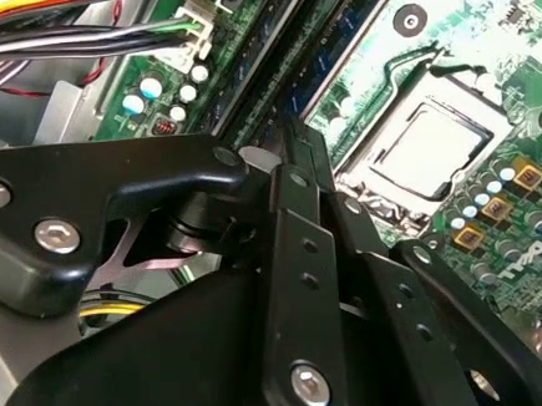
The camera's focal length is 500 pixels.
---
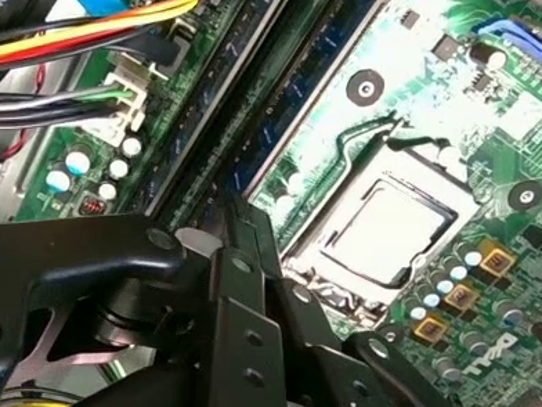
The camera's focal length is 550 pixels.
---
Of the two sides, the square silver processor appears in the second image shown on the right.
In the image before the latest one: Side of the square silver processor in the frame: right.
